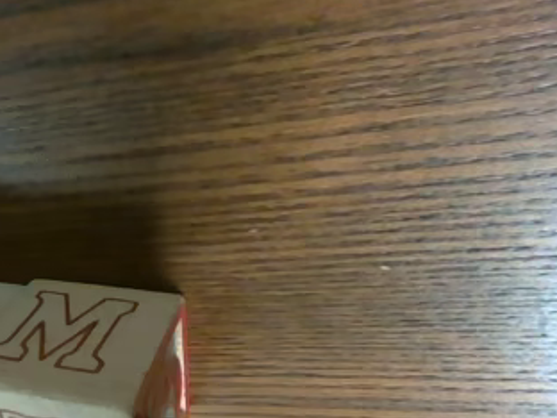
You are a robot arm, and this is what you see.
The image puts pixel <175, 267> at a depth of 10.3 centimetres.
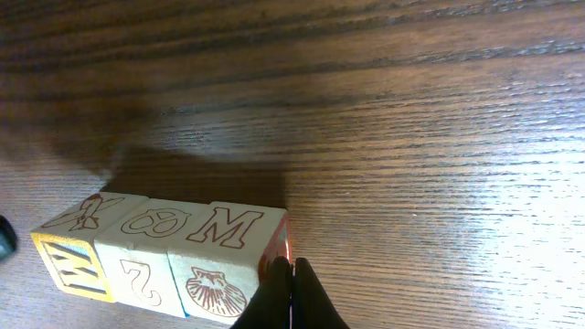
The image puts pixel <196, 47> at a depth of 9.5 centimetres.
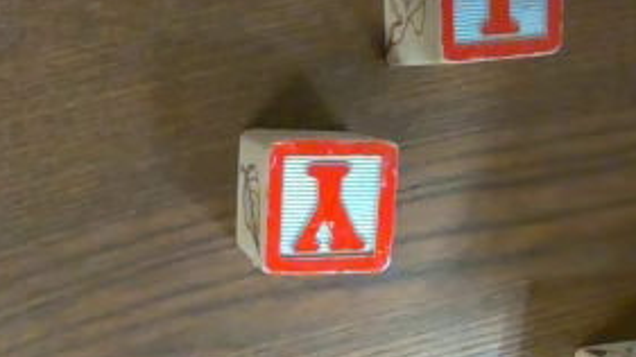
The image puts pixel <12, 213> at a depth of 17.4 centimetres.
